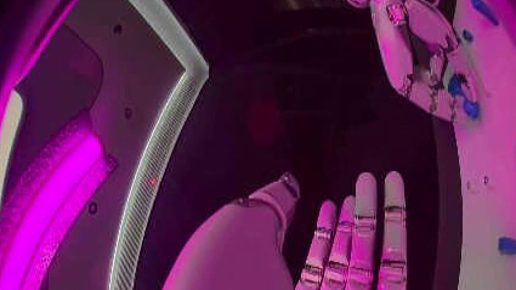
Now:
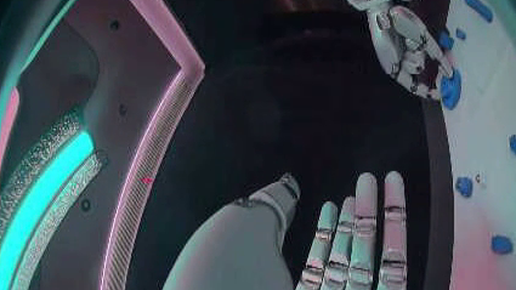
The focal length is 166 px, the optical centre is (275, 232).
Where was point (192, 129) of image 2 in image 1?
[197, 130]
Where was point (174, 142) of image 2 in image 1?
[179, 143]
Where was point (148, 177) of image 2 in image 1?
[154, 179]
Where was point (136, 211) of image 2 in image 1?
[143, 212]
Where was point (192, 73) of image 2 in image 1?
[196, 74]
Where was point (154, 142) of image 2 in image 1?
[160, 144]
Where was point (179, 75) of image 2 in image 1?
[183, 77]
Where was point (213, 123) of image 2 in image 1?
[218, 123]
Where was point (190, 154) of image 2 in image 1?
[196, 155]
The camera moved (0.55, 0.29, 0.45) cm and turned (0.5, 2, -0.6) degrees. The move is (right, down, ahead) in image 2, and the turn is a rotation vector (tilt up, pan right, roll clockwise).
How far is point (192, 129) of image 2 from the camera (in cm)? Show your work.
In image 1: (197, 130)
Lens distortion: too large to triangulate
Estimated depth ≈ 88.7 cm
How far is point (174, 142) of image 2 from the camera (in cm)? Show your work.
In image 1: (179, 143)
Lens distortion: too large to triangulate
Estimated depth ≈ 95.3 cm
